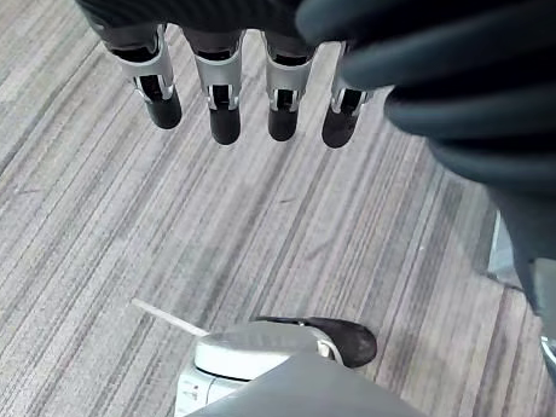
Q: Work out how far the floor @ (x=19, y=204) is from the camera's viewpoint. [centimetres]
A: About 62.2 cm
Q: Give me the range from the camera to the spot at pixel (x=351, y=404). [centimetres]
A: About 22.1 cm
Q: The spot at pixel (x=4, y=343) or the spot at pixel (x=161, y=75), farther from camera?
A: The spot at pixel (x=4, y=343)
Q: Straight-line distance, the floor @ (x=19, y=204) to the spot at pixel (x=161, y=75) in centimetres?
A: About 58.5 cm
